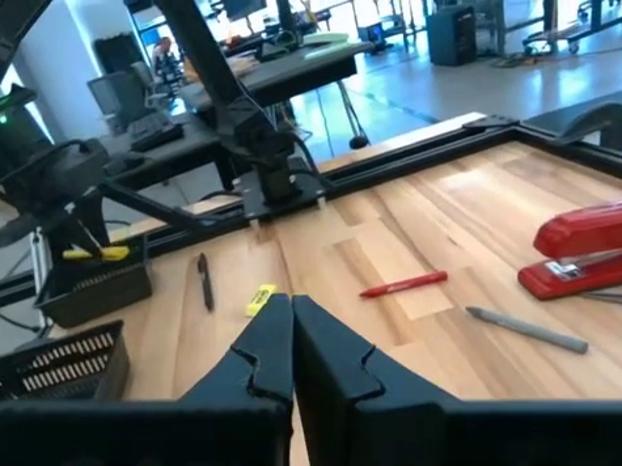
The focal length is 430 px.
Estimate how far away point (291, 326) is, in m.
0.085
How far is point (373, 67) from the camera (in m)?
5.371
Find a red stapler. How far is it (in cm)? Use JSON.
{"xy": [606, 244], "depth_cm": 33.5}
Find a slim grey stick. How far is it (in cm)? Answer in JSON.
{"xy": [528, 329], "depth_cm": 33.1}
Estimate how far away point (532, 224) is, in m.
0.449
